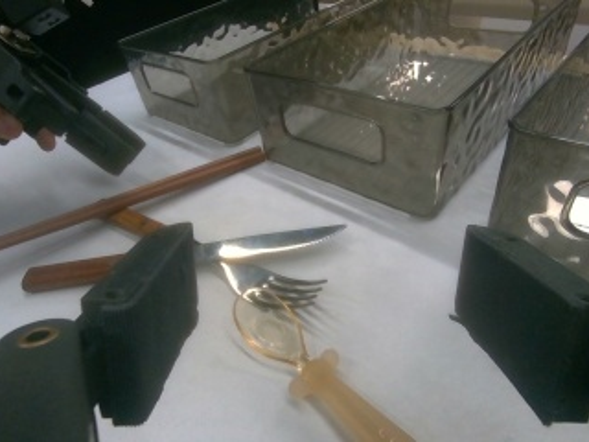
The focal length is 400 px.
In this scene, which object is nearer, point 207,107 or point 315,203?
point 315,203

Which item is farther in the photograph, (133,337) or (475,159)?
(475,159)

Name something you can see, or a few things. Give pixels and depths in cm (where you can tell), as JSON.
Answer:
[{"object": "clear spoon", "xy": [288, 350]}, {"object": "fork", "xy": [269, 280], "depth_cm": 23.1}]

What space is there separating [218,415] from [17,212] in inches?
10.17

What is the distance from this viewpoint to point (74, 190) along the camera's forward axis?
1.106 ft

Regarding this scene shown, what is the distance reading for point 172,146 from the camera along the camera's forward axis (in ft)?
1.227

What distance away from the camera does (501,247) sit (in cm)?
8.1

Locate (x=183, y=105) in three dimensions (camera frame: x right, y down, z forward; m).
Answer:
(-0.104, -0.107, 0.371)

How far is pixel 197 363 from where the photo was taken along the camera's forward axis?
19.9 centimetres

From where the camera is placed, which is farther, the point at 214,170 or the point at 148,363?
the point at 214,170

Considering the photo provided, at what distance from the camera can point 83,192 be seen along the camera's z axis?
333 millimetres

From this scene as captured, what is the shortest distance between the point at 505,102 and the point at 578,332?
25.6cm

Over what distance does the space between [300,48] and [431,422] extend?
0.276m

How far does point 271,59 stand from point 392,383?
0.238 m

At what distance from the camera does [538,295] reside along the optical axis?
0.069 m

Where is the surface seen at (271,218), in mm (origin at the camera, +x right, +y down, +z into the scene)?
(-16, -2, 276)

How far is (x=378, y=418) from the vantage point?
15.8cm

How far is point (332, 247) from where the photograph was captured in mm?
249
